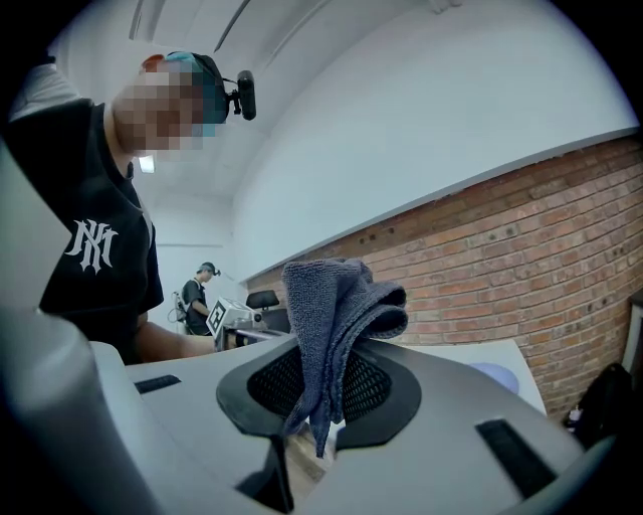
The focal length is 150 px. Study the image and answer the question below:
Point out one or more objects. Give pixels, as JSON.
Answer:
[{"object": "brick wall", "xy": [521, 263]}]

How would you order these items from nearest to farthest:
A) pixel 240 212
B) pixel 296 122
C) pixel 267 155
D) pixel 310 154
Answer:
1. pixel 310 154
2. pixel 296 122
3. pixel 267 155
4. pixel 240 212

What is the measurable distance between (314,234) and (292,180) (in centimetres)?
53.8

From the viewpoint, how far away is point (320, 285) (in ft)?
0.27

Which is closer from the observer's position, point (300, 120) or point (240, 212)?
point (300, 120)

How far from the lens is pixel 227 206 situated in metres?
2.52

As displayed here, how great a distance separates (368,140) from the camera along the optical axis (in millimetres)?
670

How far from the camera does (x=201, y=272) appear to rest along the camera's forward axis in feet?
4.39

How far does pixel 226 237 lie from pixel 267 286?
4.588ft

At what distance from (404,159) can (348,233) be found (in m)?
0.47

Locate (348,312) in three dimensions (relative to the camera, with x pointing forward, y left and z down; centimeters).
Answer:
(8.7, -1.6, 3.2)

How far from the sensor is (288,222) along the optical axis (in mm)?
1179

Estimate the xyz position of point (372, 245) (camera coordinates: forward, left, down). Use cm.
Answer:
(84.4, -28.7, -7.3)

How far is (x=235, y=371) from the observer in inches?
2.08

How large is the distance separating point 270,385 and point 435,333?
836mm

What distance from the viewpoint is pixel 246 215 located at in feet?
6.26

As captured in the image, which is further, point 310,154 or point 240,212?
point 240,212

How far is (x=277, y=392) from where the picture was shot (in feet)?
0.22
